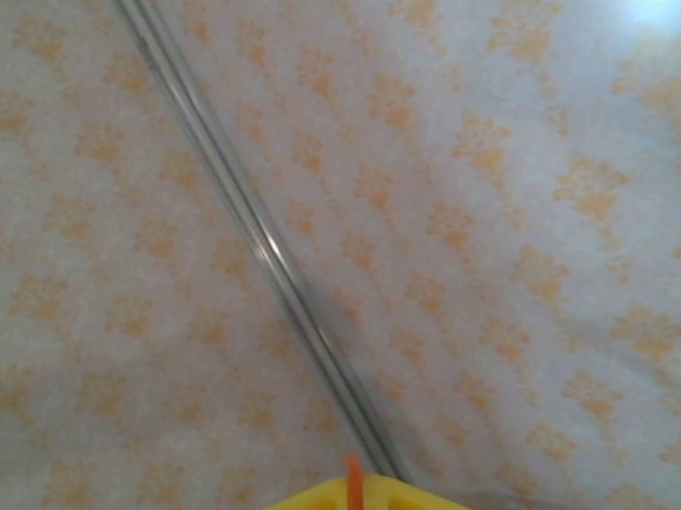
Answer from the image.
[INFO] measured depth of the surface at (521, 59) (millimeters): 405
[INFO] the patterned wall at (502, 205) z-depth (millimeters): 475
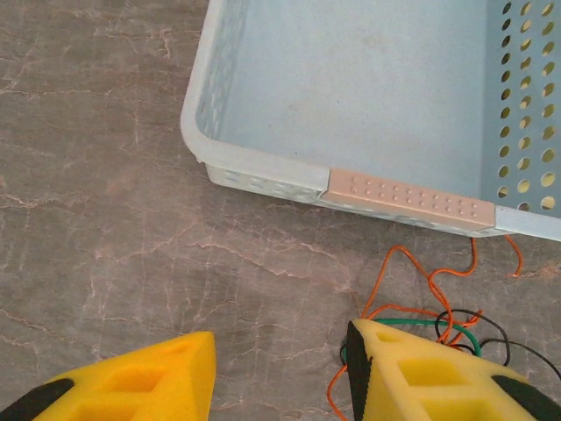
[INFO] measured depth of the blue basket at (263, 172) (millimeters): 141
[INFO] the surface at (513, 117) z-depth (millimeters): 233
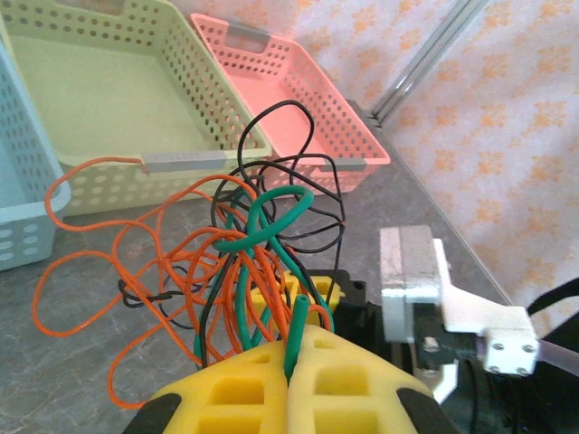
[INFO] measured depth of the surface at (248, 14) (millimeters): 549
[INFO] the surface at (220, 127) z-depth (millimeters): 439
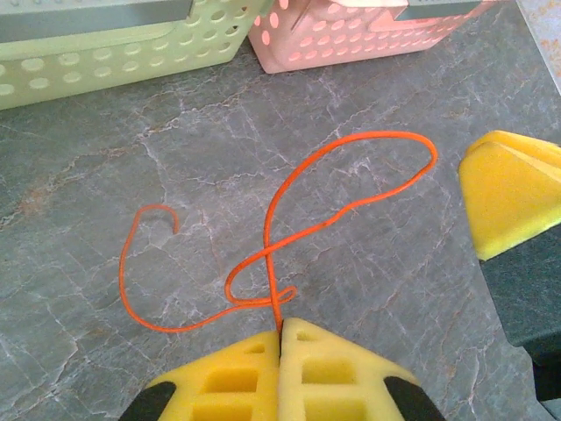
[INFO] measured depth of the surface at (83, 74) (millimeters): 172
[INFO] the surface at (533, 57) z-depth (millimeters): 425
